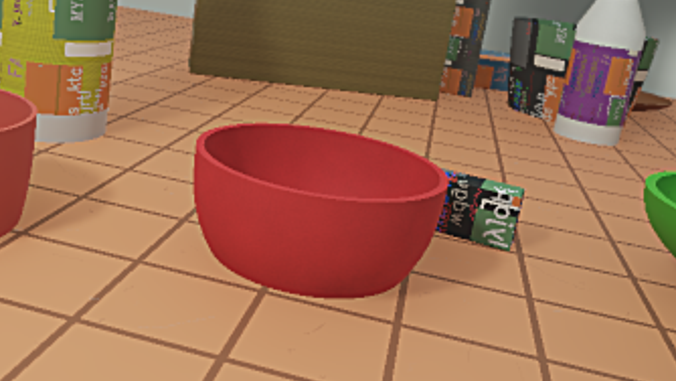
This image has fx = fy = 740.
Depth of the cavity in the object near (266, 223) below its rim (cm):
3.7
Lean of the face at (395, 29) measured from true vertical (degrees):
0
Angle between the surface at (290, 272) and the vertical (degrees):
22
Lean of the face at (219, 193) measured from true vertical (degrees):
3
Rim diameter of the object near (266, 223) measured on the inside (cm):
9.1
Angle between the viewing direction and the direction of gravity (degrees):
72
